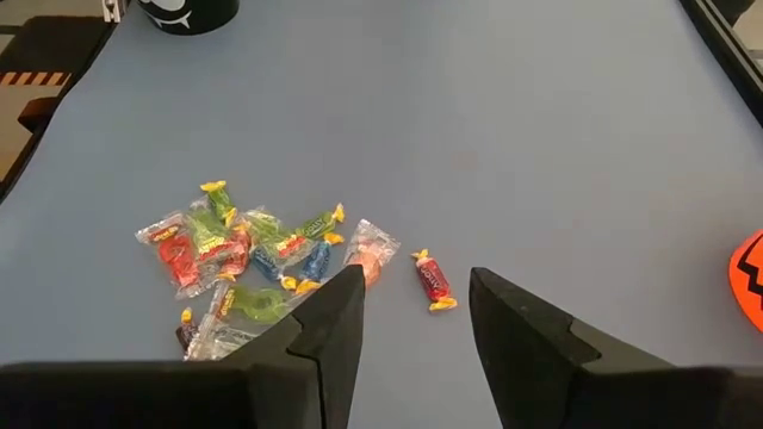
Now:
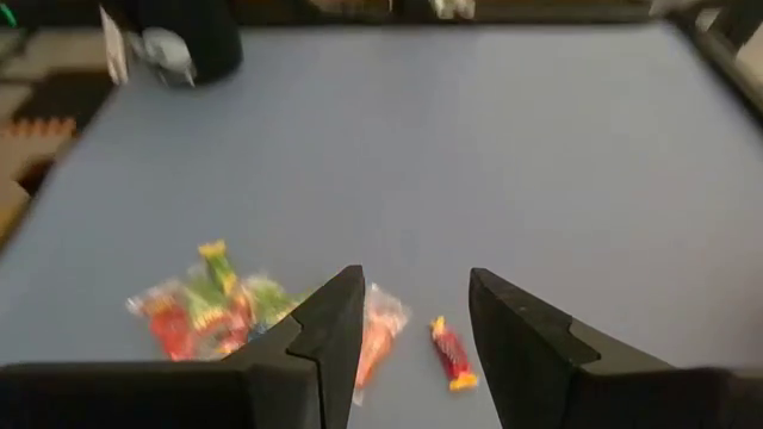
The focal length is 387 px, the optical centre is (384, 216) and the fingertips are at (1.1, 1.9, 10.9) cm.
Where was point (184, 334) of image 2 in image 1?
[189, 259]
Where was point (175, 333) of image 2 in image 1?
[181, 258]
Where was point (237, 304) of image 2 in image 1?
[238, 233]
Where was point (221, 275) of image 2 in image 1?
[222, 208]
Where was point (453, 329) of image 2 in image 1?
[436, 259]
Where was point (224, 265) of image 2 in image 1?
[225, 199]
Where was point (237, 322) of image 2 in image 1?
[238, 249]
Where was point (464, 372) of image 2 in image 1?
[444, 297]
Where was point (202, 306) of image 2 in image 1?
[205, 235]
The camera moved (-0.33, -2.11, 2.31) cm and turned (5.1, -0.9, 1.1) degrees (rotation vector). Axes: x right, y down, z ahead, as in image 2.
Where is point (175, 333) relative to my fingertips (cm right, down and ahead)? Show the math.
In image 1: (181, 258)
Lens distortion: small
With the camera's turn undone = (181, 258) rotated by (-5.1, 0.9, -1.1) degrees = (187, 297)
Disparity in y = 297 - 333 = -36 px
Pixels from centre = 297 - 216 = 81 px
Depth = (focal length · move down - pixels from centre · move ahead) / disparity = (387 · (-2.11) - 81 · 2.31) / (-36) = (-816.57 - 187.11) / (-36) = -1003.68 / (-36) = 27.9 cm
Right of the camera ≈ -15.3 cm
Down from the camera ≈ 8.5 cm
From the fingertips = (right, down, depth) - fingertips = (-15.3, 8.5, 27.9) - (1.1, 1.9, 10.9) = (-16.4, 6.6, 17.0) cm
Between the fingers? no
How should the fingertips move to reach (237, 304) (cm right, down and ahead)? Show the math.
In image 1: (238, 233)
Lens distortion: small
With the camera's turn undone = (238, 233) rotated by (-5.1, 0.9, -1.1) degrees = (244, 270)
Disparity in y = 270 - 304 = -34 px
Pixels from centre = 270 - 216 = 54 px
Depth = (focal length · move down - pixels from centre · move ahead) / disparity = (387 · (-2.11) - 54 · 2.31) / (-34) = (-816.57 - 124.74) / (-34) = -941.31 / (-34) = 27.7 cm
Right of the camera = (x - centre x) · depth / focal length = (237 - 384) · 27.7 / 387 = -10.5 cm
Down from the camera = (y - centre y) · depth / focal length = (304 - 216) · 27.7 / 387 = 6.3 cm
From the fingertips = (right, down, depth) - fingertips = (-10.5, 6.3, 27.7) - (1.1, 1.9, 10.9) = (-11.6, 4.4, 16.8) cm
Between the fingers? no
